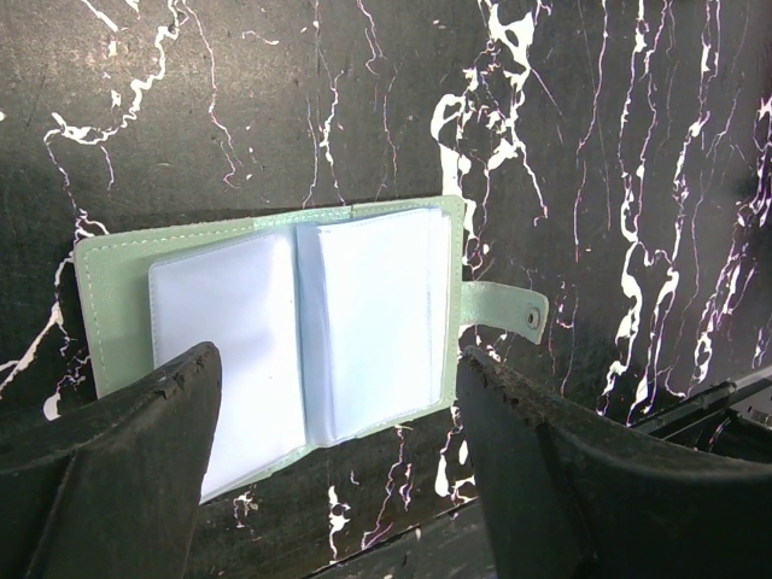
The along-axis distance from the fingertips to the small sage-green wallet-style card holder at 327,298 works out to 45 mm.
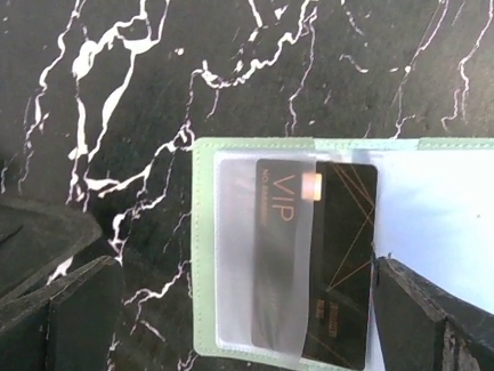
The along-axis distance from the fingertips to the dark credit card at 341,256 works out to 30 mm.
